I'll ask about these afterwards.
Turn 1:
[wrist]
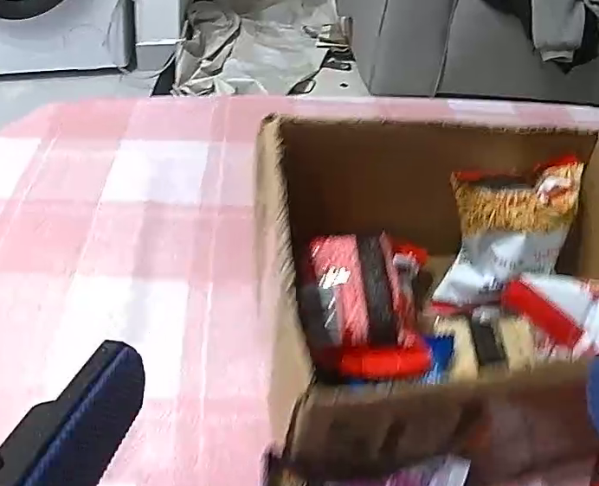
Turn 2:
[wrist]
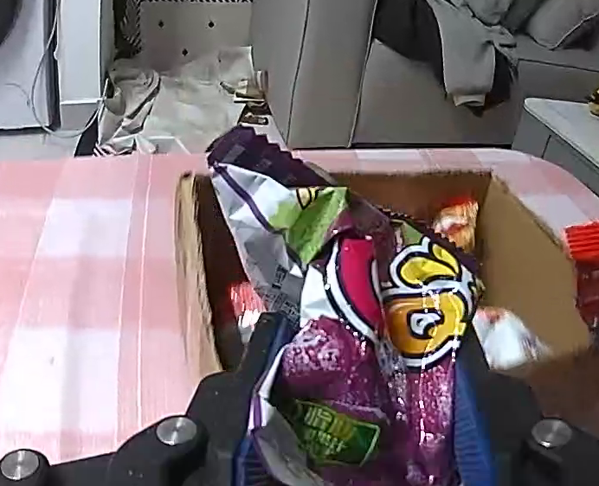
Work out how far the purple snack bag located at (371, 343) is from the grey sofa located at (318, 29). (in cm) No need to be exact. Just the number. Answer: 167
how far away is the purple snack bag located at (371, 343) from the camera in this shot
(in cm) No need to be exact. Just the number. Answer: 12
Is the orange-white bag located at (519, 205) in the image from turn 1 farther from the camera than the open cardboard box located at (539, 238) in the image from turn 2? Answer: Nope.
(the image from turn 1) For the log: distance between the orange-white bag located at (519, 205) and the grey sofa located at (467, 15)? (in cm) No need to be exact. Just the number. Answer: 134
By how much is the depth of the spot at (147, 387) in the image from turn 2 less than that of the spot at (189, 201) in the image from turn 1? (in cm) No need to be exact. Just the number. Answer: 8
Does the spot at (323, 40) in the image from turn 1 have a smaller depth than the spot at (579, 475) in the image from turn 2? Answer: Nope.
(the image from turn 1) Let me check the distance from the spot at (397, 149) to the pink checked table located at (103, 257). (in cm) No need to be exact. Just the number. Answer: 24
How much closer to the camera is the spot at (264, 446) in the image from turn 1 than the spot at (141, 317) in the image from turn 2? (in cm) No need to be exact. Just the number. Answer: 13
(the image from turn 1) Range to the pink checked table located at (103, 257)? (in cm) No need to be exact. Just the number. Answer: 40
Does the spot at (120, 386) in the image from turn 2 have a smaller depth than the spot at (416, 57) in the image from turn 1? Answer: Yep.
